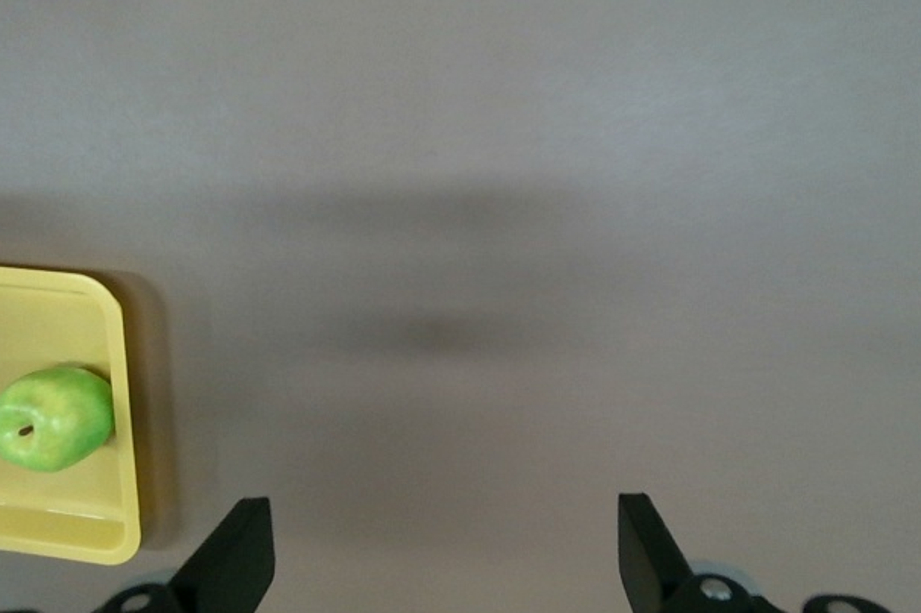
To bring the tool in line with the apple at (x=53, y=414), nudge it left.
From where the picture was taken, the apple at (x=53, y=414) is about 0.446 metres away.
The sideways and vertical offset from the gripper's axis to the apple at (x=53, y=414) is 0.317 metres to the left and 0.067 metres down.
